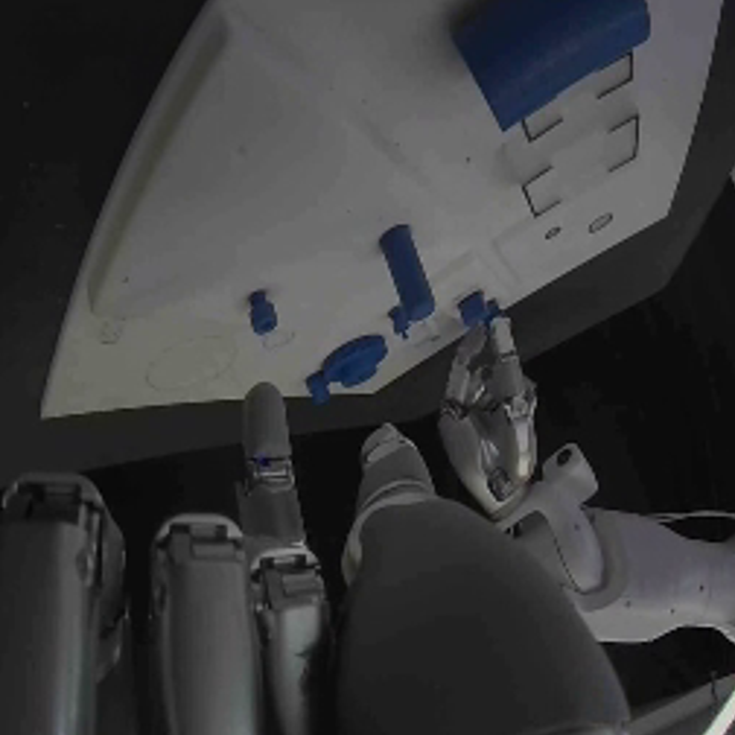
Guess how far pixel (336, 313) is from the lens.
26 centimetres

Please determine whether pixel (403, 100) is closer to the camera than pixel (129, 421).
yes

Along the viewing direction, how far away is pixel (386, 325)?
33 centimetres

Which of pixel (371, 325) and pixel (310, 91) is at the front, depth-wise?
pixel (310, 91)

does the camera sit more than 5 centimetres from pixel (240, 103)
yes

Calculate the distance from pixel (403, 100) to pixel (240, 103).
7 centimetres

What distance separates pixel (336, 313) from pixel (129, 421)?
18 centimetres

